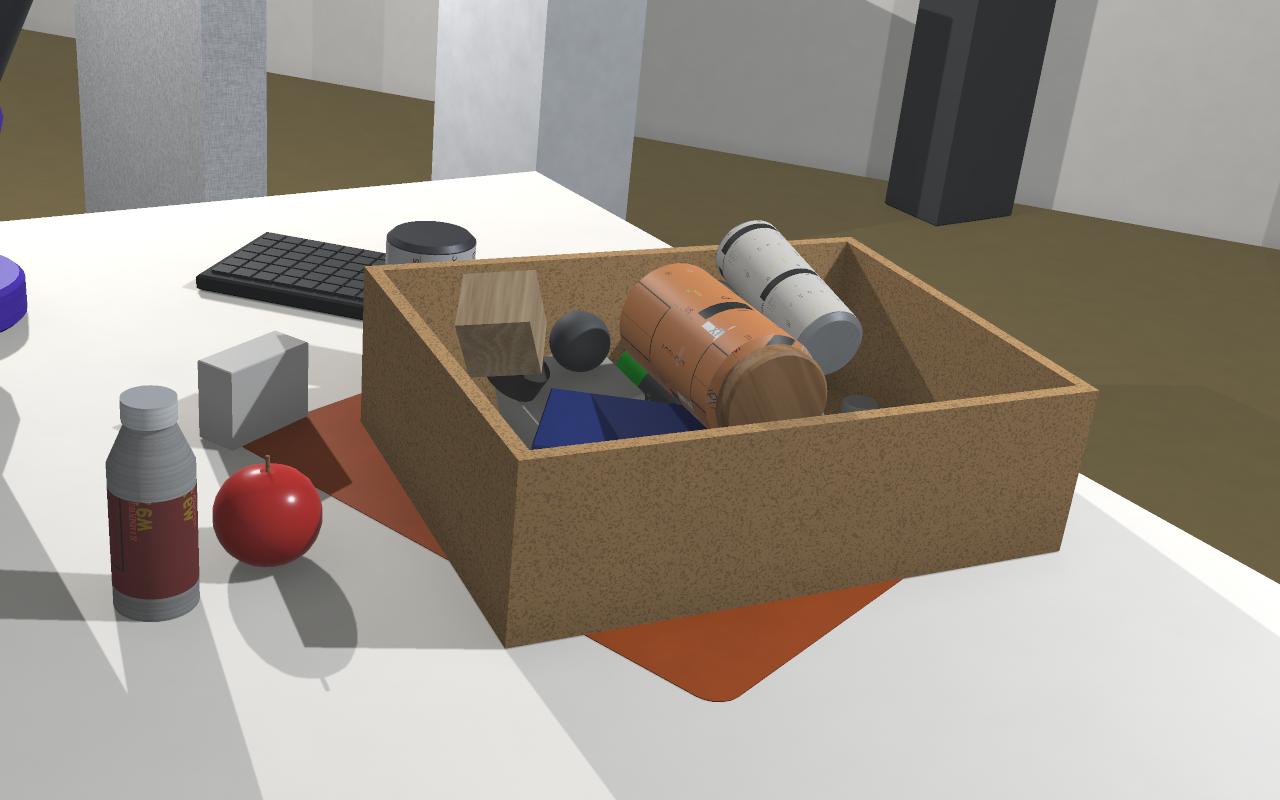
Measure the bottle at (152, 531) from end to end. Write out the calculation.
Actual span ≈ 13.4 cm
Edge pixels: (148, 385), (156, 621)
Apparent span = √((156 - 148)² + (621 - 385)²) = 236 px
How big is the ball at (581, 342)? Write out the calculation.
Actual span ≈ 4.2 cm
Edge pixels: (558, 319), (601, 362)
Apparent span = √((601 - 558)² + (362 - 319)²) = 61 px
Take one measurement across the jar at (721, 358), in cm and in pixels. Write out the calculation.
Actual span ≈ 7.5 cm
Edge pixels: (685, 407), (758, 311)
Apparent span = √((758 - 685)² + (407 - 311)²) = 121 px
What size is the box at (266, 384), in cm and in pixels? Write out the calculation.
Actual span ≈ 8.1 cm
Edge pixels: (199, 411), (307, 369)
Apparent span = √((307 - 199)² + (411 - 369)²) = 116 px
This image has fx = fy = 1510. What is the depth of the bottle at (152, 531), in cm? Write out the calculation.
Distance = focal length × actual span / apparent span = 1510 × 13.4 / 236 = 85.7 cm
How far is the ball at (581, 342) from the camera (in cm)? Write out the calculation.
Distance = focal length × actual span / apparent span = 1510 × 4.2 / 61 = 104.0 cm
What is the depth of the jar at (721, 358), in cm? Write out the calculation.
Distance = focal length × actual span / apparent span = 1510 × 7.5 / 121 = 93.6 cm
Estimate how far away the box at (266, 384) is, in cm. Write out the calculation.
Distance = focal length × actual span / apparent span = 1510 × 8.1 / 116 = 105.4 cm
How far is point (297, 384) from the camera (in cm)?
107.7
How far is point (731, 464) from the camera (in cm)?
87.1
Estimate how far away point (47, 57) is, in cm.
469.5
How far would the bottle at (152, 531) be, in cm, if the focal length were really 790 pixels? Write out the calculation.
Distance = focal length × actual span / apparent span = 790 × 13.4 / 236 = 44.9 cm
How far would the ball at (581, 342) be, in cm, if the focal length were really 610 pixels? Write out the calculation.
Distance = focal length × actual span / apparent span = 610 × 4.2 / 61 = 42.0 cm
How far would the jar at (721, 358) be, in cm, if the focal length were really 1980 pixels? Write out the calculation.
Distance = focal length × actual span / apparent span = 1980 × 7.5 / 121 = 122.7 cm
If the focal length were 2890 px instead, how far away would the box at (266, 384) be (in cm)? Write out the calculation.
Distance = focal length × actual span / apparent span = 2890 × 8.1 / 116 = 201.8 cm
